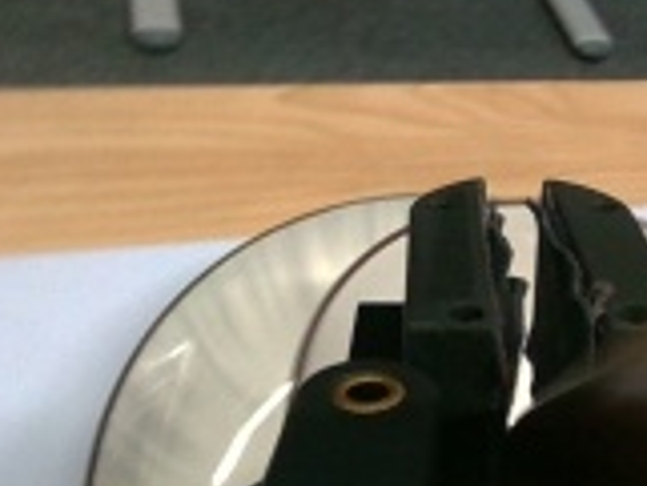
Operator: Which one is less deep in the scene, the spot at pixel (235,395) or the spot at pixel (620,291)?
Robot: spot at pixel (620,291)
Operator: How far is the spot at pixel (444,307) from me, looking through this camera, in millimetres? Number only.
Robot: 89
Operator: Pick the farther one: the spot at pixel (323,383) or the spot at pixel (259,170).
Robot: spot at pixel (259,170)
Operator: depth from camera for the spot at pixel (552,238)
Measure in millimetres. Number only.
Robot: 105
